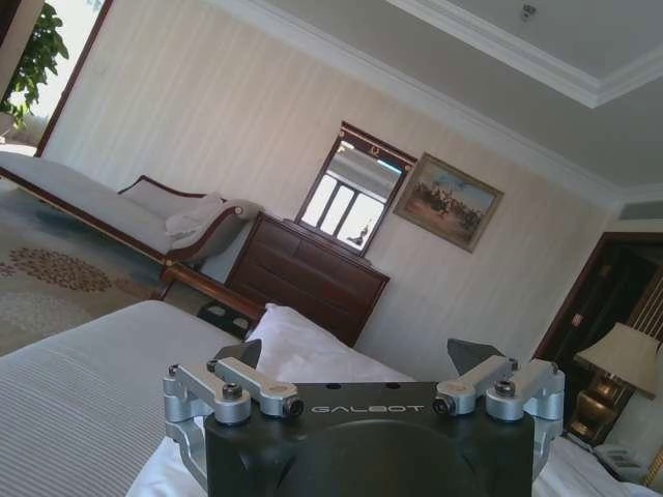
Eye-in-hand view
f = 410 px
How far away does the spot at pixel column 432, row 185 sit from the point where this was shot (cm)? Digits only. 364.7
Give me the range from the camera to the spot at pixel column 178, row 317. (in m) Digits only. 1.611
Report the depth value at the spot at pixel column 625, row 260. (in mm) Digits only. 3445
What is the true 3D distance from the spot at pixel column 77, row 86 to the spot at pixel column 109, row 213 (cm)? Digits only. 152.3
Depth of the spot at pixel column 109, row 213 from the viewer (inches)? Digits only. 117.7
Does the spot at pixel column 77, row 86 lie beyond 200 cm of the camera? Yep.
